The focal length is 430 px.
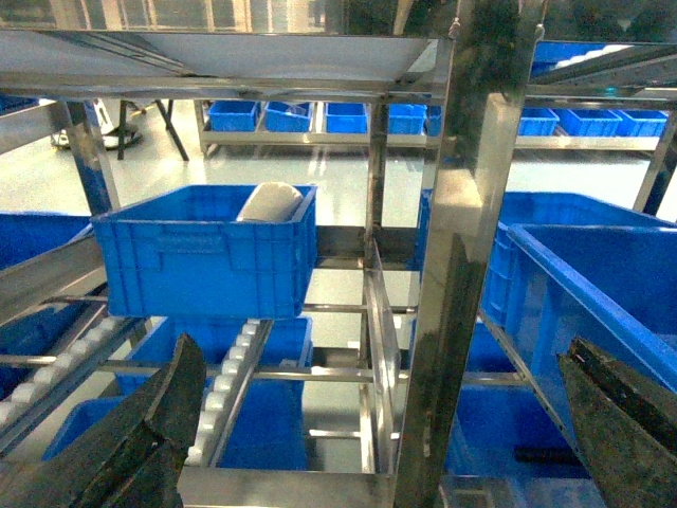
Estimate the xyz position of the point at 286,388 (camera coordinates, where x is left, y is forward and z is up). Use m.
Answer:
(0.132, 0.898, -0.262)

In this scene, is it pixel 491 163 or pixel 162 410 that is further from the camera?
pixel 491 163

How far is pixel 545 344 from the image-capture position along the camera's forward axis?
1.673 ft

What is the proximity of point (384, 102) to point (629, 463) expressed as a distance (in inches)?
26.37

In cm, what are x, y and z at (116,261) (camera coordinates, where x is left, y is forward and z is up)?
(35.8, 65.7, 0.4)

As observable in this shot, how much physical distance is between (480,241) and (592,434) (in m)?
0.165

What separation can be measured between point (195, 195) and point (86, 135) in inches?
10.03

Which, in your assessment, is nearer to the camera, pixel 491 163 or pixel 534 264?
pixel 491 163

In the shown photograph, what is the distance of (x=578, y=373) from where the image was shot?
9.2 cm

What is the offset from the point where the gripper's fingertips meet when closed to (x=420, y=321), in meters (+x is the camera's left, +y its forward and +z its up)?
(-0.037, 0.173, -0.014)

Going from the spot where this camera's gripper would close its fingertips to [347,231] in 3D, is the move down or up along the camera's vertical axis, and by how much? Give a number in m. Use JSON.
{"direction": "up", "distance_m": 0.104}

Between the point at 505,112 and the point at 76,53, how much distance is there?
293mm

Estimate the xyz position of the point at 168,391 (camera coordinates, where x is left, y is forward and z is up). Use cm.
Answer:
(3.6, 8.4, -2.5)

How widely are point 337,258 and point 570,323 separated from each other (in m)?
0.660

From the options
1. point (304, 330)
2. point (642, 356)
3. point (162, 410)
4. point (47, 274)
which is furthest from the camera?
point (304, 330)

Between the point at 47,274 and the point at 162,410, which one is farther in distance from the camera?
the point at 47,274

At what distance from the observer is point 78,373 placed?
0.591 metres

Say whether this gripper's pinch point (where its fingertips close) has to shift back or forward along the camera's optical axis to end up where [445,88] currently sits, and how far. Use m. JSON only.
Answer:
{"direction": "forward", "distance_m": 0.106}

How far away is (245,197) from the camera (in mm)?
1022

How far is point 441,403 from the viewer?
311mm

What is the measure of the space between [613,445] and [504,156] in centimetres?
16.8

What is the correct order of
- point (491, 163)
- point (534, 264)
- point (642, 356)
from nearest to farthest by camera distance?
point (491, 163)
point (642, 356)
point (534, 264)

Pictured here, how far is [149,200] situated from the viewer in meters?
0.855

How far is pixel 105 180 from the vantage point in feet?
3.210

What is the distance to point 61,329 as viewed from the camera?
3.851 ft

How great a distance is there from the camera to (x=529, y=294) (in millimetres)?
561

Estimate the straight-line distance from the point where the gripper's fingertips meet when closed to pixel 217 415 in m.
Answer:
0.452
